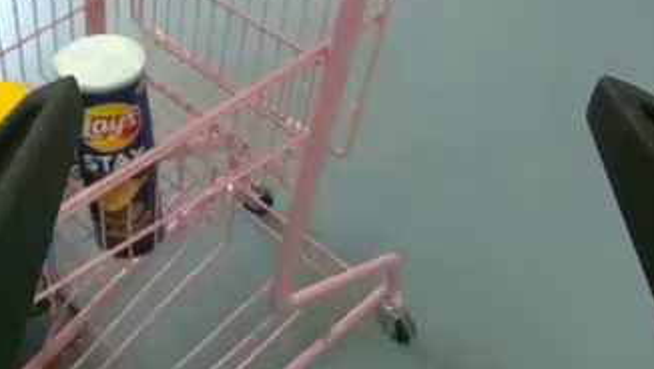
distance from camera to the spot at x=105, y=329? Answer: 109 centimeters
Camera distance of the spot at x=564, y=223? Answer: 131 centimeters
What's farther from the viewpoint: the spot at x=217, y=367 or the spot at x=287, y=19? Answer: the spot at x=287, y=19
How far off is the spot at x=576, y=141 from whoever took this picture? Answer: 145 centimeters
